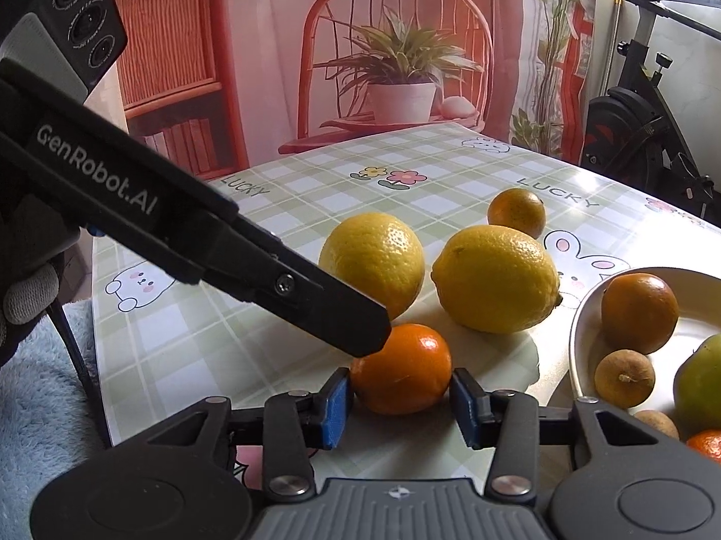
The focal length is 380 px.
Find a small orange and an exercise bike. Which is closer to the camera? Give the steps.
Small orange: at (403, 378), depth ≈ 12.5 cm
Exercise bike: at (634, 140), depth ≈ 92.3 cm
Comparison: 12.5 < 92.3
Answer: small orange
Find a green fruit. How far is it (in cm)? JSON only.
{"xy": [713, 380], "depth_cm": 11.2}
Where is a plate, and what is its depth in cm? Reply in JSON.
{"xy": [707, 293], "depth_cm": 18.8}
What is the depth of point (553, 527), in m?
0.046
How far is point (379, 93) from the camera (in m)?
0.663
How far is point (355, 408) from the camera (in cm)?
16.1
